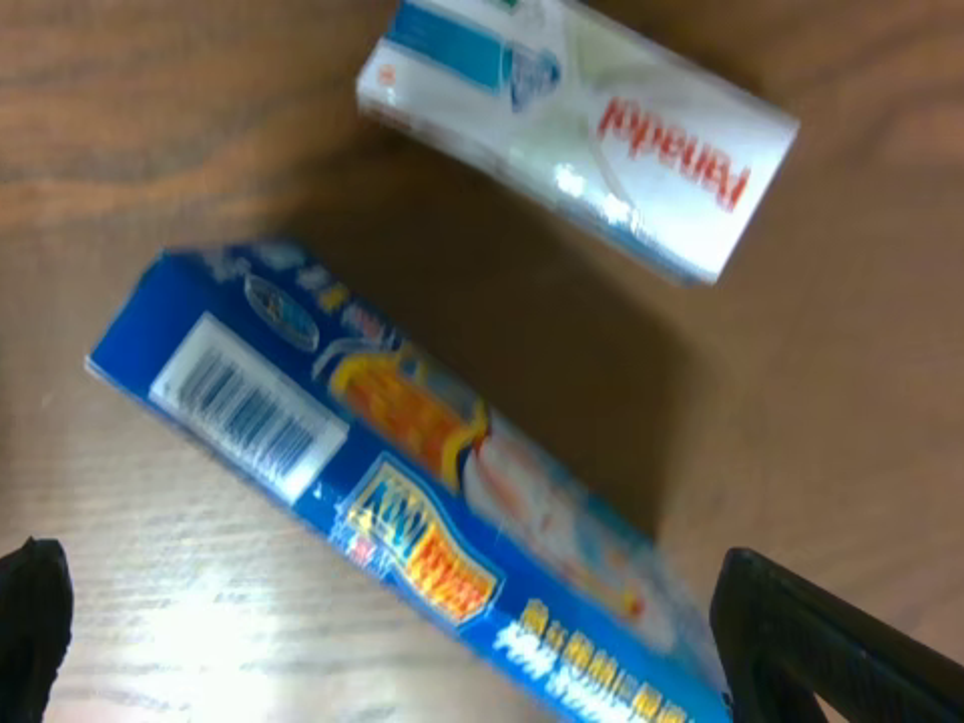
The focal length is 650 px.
Q: Depth estimate for the blue pack at <246, 348>, please. I need it in cm. No need to be exact. Leave out the unit.
A: 12
Q: Need to align with the blue pack at <246, 348>: what's my horizontal and vertical correction, in cm? No need to be exact.
A: left 3 and up 2
